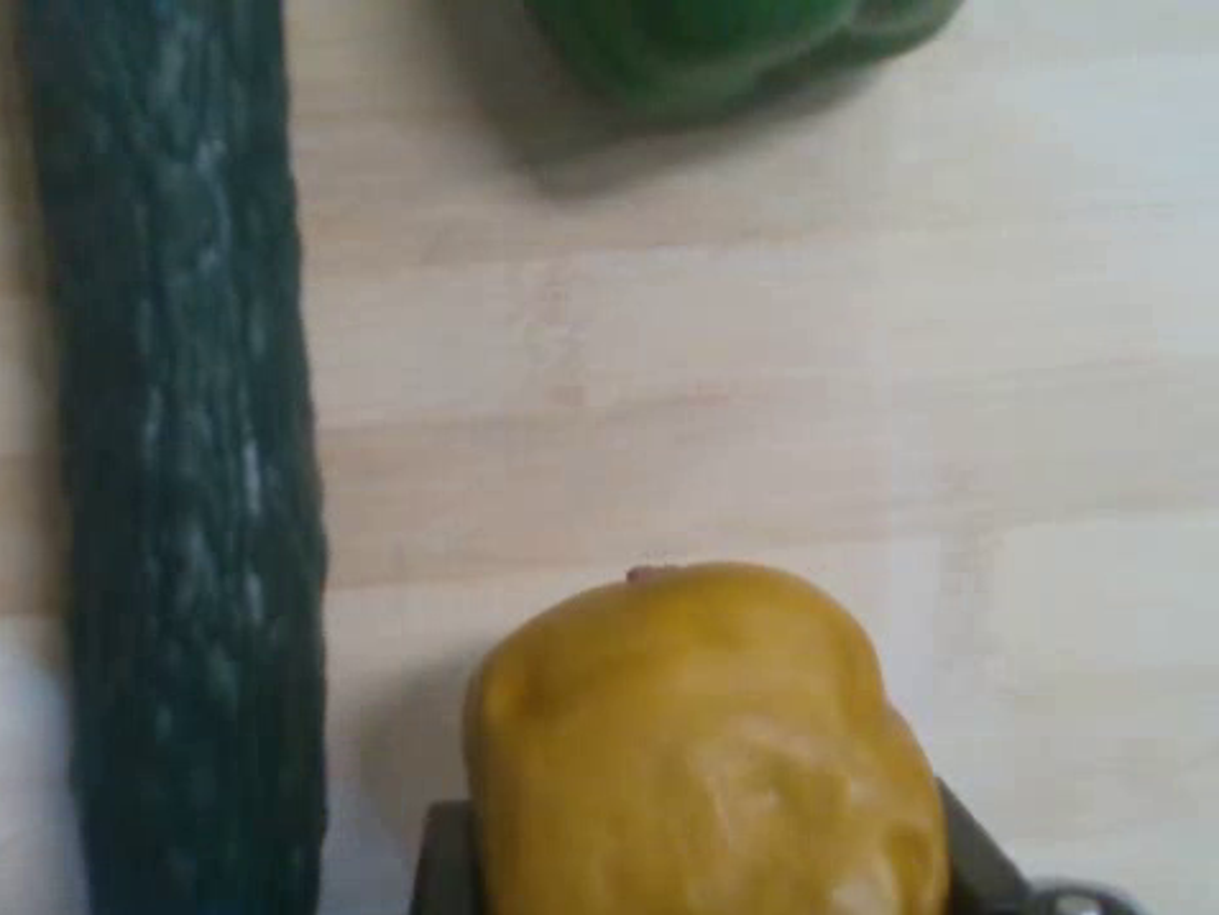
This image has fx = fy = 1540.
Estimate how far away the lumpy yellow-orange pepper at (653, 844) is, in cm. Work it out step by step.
Actual size: about 4.5 cm
Edges: (485, 859), (941, 821)
Apparent size = sqrt((941 - 485)^2 + (859 - 821)^2) = 458 px
Distance = focal length * actual size / apparent size = 1540 * 4.5 / 458 = 15.1 cm
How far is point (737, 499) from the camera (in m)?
0.239
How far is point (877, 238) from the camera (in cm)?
24.2
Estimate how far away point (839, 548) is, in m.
0.240
